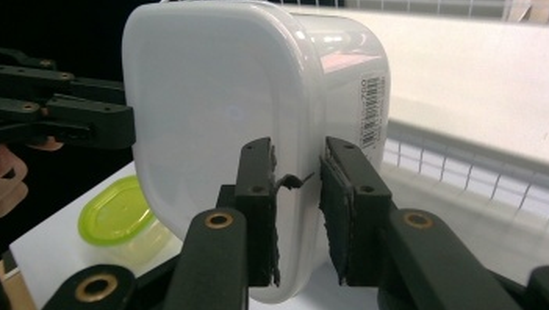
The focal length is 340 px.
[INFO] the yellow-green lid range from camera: 0.39m
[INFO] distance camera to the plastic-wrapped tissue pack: plastic-wrapped tissue pack not found
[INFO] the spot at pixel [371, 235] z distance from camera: 0.08m
